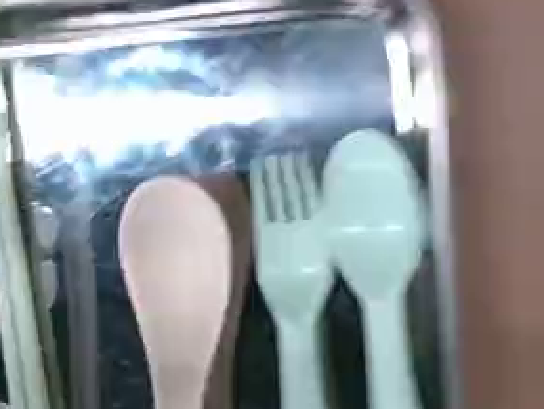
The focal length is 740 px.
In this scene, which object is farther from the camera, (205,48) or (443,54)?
(205,48)

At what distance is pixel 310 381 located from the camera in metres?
0.254

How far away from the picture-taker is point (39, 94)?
0.280m

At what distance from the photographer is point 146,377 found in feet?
0.919

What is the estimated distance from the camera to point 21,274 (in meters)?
0.286

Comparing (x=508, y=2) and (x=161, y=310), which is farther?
(x=161, y=310)

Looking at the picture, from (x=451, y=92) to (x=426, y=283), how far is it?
6.5 centimetres

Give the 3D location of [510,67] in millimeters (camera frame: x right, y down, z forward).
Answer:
(79, -46, 237)

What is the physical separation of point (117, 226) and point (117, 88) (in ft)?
0.162

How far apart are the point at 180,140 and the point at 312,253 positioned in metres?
0.062

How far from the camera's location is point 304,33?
0.831 feet

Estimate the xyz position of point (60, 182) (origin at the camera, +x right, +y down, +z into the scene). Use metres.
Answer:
(-0.076, -0.008, 0.281)

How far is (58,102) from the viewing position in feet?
0.913

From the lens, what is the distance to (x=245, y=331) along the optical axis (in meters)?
0.269

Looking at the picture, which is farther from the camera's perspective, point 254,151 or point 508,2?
point 254,151

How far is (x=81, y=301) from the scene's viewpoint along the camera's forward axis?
28.4 centimetres

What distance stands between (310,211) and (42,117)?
10.5 cm

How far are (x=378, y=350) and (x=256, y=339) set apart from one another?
0.151ft

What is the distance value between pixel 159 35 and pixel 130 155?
4.4 cm

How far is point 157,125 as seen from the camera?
27.0 centimetres

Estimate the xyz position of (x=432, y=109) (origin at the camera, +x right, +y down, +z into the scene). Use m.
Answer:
(0.053, -0.031, 0.239)
